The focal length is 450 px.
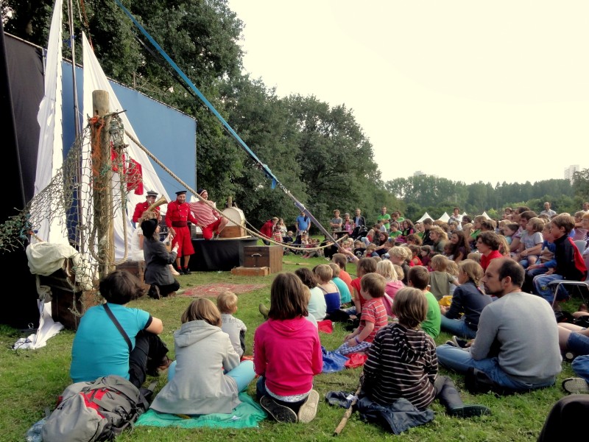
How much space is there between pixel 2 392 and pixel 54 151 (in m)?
3.33

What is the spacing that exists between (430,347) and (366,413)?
64cm

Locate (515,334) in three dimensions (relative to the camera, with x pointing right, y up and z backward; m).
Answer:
(1.64, -0.85, -3.33)

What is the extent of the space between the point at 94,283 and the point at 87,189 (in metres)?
1.17

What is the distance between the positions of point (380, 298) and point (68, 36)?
11.1 meters

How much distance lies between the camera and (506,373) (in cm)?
348

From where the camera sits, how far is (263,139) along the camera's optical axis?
97.0 ft

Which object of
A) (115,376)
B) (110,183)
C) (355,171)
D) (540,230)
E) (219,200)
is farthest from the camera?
(355,171)

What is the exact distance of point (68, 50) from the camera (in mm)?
11852

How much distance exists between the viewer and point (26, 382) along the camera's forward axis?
383 cm

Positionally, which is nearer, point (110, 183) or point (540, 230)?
point (110, 183)

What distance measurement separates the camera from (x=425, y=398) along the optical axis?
123 inches

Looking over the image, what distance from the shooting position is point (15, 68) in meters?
5.98

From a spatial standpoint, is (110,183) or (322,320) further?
(322,320)

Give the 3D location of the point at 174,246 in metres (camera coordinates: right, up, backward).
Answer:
(-2.60, -0.55, -9.66)

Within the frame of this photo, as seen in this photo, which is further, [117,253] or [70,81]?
[117,253]

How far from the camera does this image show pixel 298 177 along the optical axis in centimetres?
3475

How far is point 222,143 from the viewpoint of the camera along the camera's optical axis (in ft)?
69.7

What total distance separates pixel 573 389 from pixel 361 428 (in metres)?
1.70

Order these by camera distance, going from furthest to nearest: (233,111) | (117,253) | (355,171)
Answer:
(355,171)
(233,111)
(117,253)

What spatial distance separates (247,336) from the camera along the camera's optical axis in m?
5.10

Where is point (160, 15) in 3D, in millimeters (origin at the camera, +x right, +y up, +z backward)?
(-5062, 7752, -16859)

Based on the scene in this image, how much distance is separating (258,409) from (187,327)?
787 millimetres
